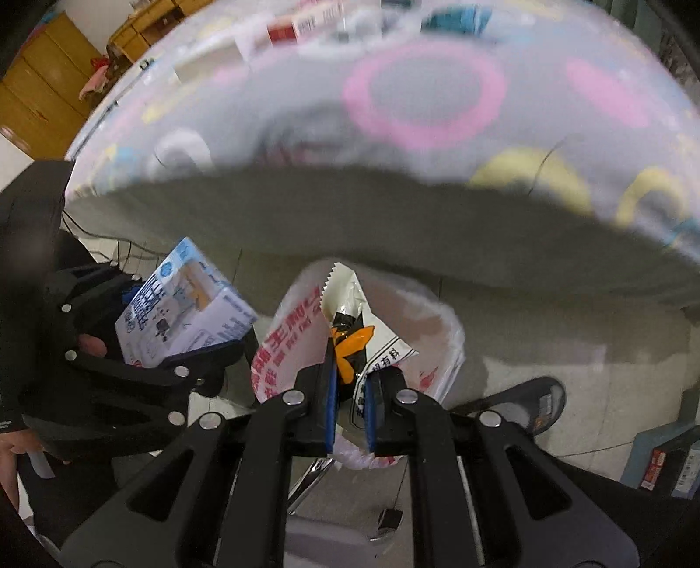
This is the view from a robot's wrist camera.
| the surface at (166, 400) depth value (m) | 0.092 |
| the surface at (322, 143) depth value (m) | 0.149 |
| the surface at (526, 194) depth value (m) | 0.122 |
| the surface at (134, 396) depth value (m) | 0.081 |
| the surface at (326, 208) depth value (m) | 0.222 |
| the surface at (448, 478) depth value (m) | 0.043 |
